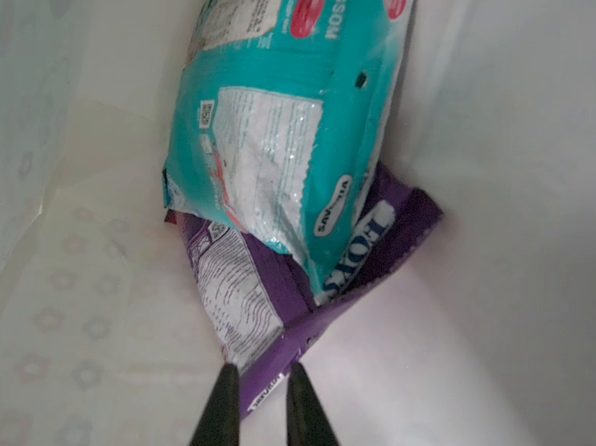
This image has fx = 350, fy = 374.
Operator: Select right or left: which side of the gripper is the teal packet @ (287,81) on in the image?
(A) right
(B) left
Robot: A
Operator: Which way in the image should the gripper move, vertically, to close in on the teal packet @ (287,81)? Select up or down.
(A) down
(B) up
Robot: B
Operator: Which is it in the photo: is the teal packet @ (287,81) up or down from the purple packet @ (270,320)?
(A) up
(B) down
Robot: A
